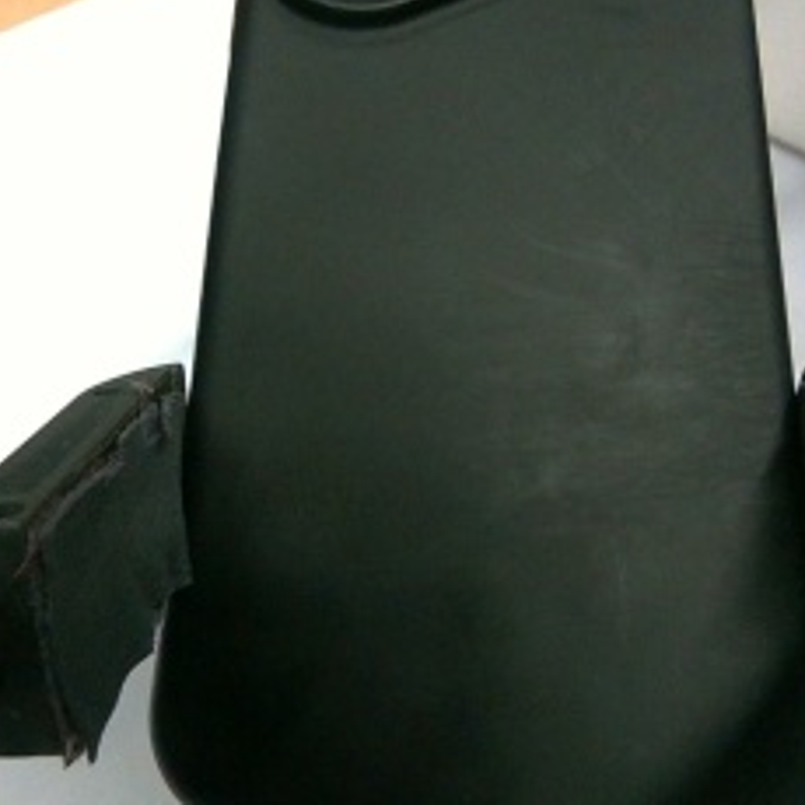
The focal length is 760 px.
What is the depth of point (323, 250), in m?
0.10
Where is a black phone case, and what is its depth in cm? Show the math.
Position in the image: (495, 617)
Endpoints: (194, 385), (789, 385)
Size in pixels = 789 − 194 = 595 px
Physical size ≈ 7.5 cm
Distance = focal length × physical size / size in pixels = 760 × 7.5 / 595 = 9.6 cm
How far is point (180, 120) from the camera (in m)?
0.29
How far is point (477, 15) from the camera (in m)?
0.11
